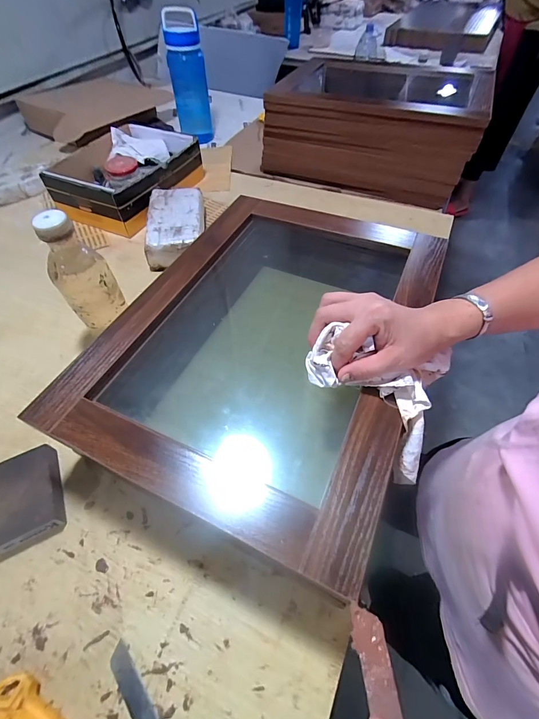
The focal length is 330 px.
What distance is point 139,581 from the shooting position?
346 millimetres

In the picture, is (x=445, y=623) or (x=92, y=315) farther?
(x=92, y=315)

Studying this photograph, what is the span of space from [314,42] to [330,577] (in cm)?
254.7

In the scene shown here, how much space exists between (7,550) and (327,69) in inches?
47.39

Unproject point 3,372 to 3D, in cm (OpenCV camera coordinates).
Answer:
(-41.9, 2.0, 51.5)

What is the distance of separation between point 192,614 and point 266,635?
76 mm

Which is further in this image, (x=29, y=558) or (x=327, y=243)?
(x=327, y=243)

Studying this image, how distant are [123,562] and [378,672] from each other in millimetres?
275

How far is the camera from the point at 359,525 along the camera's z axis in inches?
10.22

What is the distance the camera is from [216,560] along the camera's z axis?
357 millimetres

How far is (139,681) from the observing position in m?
0.303

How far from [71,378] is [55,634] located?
0.249 meters

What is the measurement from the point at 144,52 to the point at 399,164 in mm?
1373

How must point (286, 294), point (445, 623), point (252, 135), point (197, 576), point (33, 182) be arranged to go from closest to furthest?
point (197, 576) → point (445, 623) → point (286, 294) → point (33, 182) → point (252, 135)

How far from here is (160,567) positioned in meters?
0.353

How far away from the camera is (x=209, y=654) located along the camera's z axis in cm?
31.1

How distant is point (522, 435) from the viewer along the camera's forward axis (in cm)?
26.3

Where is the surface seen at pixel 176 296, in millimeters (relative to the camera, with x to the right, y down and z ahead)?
(-120, -82, 421)

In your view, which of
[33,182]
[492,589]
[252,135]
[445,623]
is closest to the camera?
[492,589]

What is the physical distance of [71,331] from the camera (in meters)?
0.548

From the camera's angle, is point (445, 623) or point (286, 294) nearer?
point (445, 623)

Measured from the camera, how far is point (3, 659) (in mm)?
312

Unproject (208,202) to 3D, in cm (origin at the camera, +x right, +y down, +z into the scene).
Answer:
(-14.9, -38.5, 79.7)
